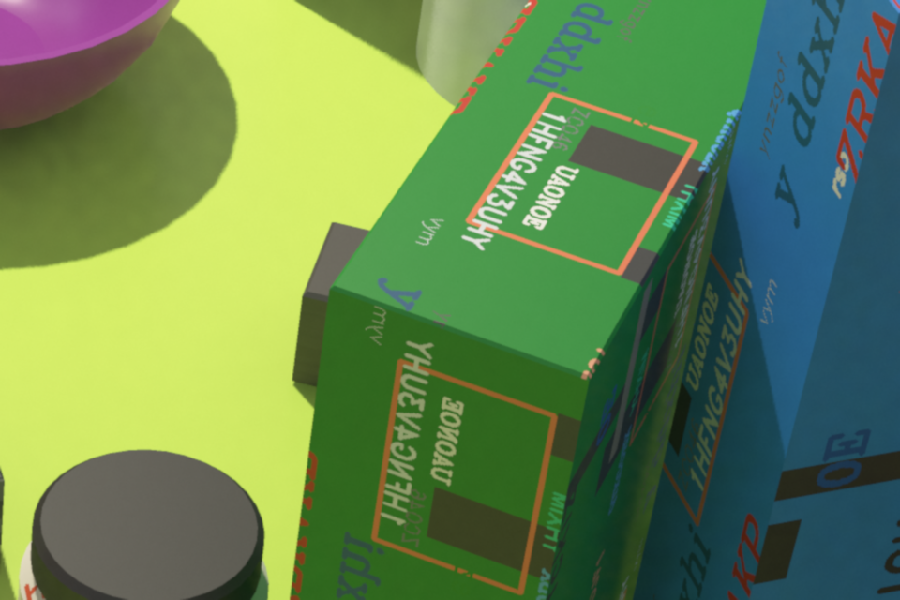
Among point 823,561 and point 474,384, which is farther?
point 823,561

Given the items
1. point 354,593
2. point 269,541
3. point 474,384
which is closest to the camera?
point 474,384

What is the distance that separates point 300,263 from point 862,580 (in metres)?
0.29

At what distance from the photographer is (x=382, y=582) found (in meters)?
0.80

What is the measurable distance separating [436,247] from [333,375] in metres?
0.04

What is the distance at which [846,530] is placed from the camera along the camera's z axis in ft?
2.70

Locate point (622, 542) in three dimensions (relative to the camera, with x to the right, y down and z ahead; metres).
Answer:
(0.045, 0.063, 0.868)

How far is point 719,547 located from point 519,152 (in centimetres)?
12.0

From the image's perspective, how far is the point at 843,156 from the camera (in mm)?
745

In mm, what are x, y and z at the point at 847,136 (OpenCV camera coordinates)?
(89, -37, 742)

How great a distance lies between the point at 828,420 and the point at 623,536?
94 millimetres

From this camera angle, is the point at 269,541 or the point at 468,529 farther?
the point at 269,541

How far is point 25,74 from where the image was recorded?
1044mm

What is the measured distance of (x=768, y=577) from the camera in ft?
2.70

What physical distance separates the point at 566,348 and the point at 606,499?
0.283 ft

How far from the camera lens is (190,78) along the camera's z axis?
114.1cm

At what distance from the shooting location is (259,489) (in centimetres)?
99.1

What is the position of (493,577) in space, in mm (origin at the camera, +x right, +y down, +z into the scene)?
(10, 65, 780)

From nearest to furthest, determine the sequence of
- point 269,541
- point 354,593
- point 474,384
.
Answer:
point 474,384
point 354,593
point 269,541

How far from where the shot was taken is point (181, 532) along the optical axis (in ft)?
2.73

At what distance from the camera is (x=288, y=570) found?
96.7 cm

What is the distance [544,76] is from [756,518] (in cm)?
12.1
